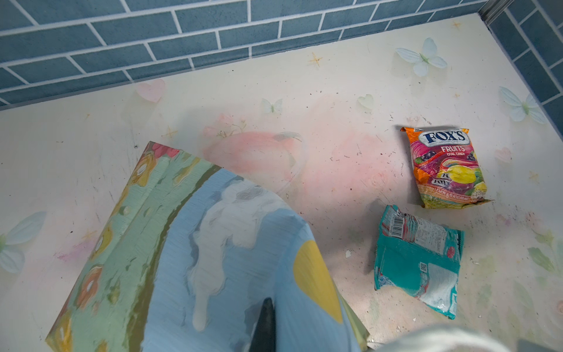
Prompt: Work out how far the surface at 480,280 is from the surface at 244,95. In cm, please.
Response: 52.9 centimetres

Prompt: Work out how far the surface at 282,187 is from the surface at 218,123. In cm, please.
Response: 16.6 centimetres

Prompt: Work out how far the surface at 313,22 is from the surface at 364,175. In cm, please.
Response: 31.6 centimetres

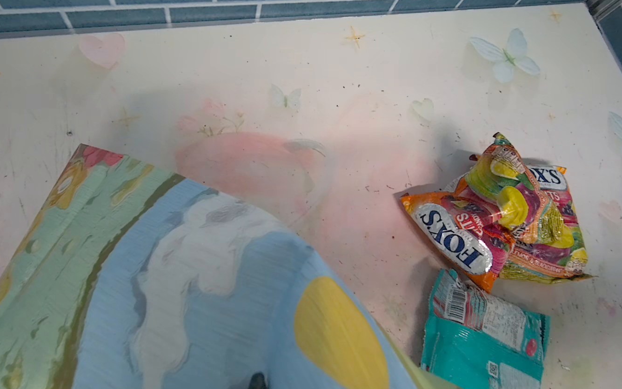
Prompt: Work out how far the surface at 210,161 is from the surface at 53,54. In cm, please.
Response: 22.2 centimetres

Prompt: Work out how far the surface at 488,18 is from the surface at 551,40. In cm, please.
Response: 11.3 centimetres

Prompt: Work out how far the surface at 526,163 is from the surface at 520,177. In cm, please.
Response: 14.6 centimetres

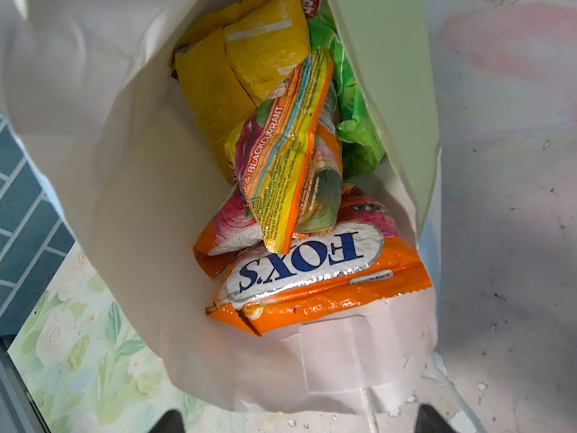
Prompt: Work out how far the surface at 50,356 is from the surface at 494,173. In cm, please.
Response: 51.9 centimetres

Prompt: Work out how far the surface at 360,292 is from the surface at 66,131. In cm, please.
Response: 14.0 centimetres

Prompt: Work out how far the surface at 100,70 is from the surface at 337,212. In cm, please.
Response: 12.3 centimetres

